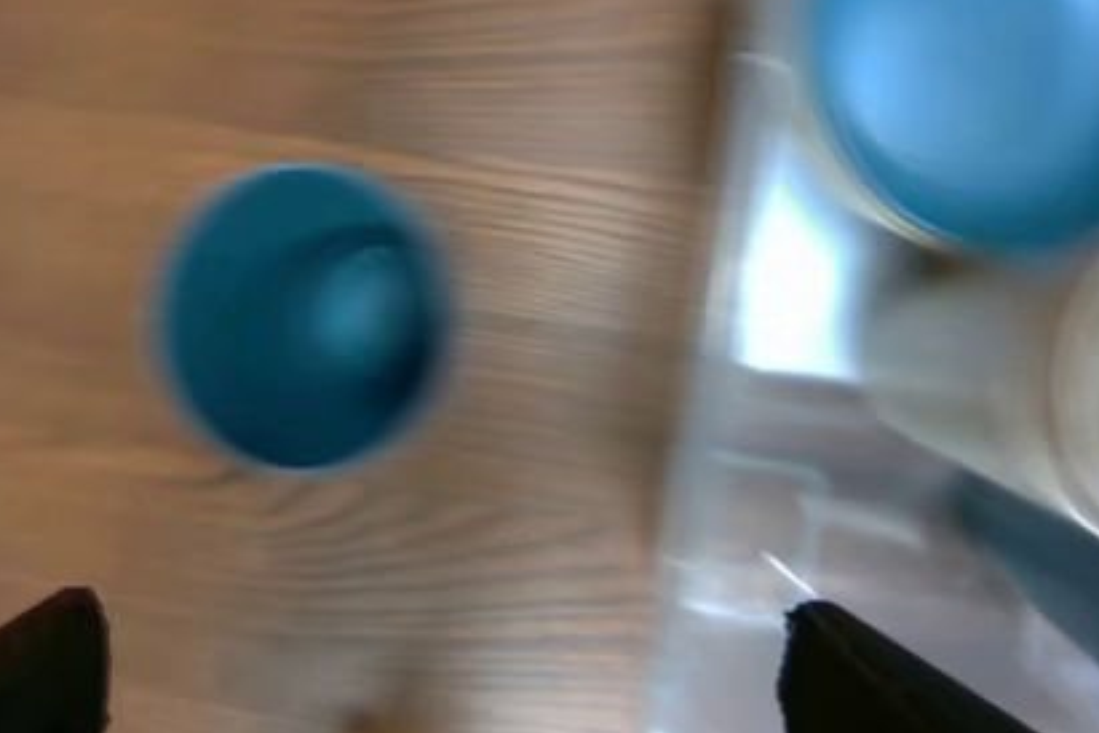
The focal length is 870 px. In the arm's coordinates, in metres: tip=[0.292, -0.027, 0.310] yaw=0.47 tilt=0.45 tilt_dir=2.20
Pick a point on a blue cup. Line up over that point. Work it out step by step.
Blue cup: at (303, 287)
Spot straight below the gripper: (500, 392)
Error right in the picture ≈ -0.085 m
Error up in the picture ≈ 0.047 m
Picture right, in the arm's axes = (cos(yaw), sin(yaw)) = (cos(0.47), sin(0.47)) = (0.892, 0.453)
Picture up, in the arm's axes = (-sin(yaw), cos(yaw)) = (-0.453, 0.892)
Move = error right × picture right + error up × picture up = -0.085 × (0.892, 0.453) + 0.047 × (-0.453, 0.892) = (-0.097, 0.003) m
Goal = tip + move = (0.292, -0.027) + (-0.097, 0.003) = (0.195, -0.024) m
Length of the move = √((-0.097)² + 0.003²) = 0.097 m
Lined up before moving (within 0.02 m)? 0.097 ≥ 0.02, so no
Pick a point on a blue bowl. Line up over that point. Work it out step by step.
Blue bowl: at (1052, 6)
Spot straight below the gripper: (500, 392)
Error right in the picture ≈ 0.228 m
Error up in the picture ≈ 0.169 m
Picture right, in the arm's axes = (cos(yaw), sin(yaw)) = (cos(0.47), sin(0.47)) = (0.892, 0.453)
Picture up, in the arm's axes = (-sin(yaw), cos(yaw)) = (-0.453, 0.892)
Move = error right × picture right + error up × picture up = 0.228 × (0.892, 0.453) + 0.169 × (-0.453, 0.892) = (0.127, 0.254) m
Goal = tip + move = (0.292, -0.027) + (0.127, 0.254) = (0.419, 0.227) m
Length of the move = √(0.127² + 0.254²) = 0.284 m
Lined up before moving (within 0.02 m)? 0.284 ≥ 0.02, so no
